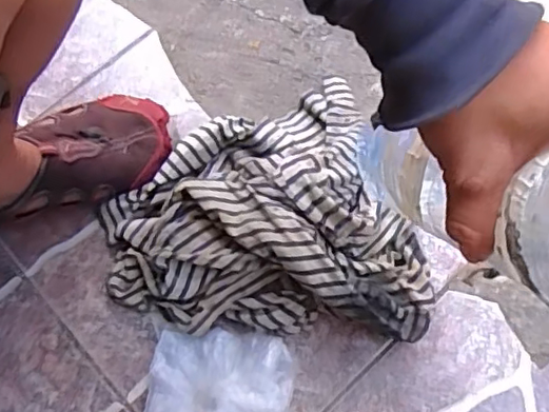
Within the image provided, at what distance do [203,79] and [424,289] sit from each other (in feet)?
1.018

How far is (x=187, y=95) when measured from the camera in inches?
25.17

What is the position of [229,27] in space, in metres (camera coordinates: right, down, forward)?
(-0.048, -0.191, 0.670)

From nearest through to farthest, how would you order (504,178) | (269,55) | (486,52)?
(486,52), (504,178), (269,55)

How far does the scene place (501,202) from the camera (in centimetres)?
26.2

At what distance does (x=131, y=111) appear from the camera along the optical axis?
0.600 m

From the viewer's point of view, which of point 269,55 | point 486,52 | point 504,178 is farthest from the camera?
point 269,55

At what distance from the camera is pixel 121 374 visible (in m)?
0.550

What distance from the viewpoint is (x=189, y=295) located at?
1.703 ft

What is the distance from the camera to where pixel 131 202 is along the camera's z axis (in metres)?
0.588

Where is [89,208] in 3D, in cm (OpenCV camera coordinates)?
(-17.5, 0.2, 59.9)

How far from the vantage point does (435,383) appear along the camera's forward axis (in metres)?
0.529

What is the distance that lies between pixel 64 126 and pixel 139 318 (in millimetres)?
193

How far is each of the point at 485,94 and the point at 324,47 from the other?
0.439 meters

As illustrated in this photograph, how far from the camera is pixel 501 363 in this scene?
20.90 inches

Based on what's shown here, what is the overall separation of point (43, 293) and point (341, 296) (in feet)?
0.921

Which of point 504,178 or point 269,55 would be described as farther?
point 269,55

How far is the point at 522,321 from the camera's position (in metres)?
0.541

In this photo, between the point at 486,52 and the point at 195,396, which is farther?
the point at 195,396

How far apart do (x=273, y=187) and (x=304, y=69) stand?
0.614 ft

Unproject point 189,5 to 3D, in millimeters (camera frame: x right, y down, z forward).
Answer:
(-93, -218, 681)

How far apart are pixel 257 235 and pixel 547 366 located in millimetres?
273

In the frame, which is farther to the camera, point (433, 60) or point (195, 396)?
point (195, 396)
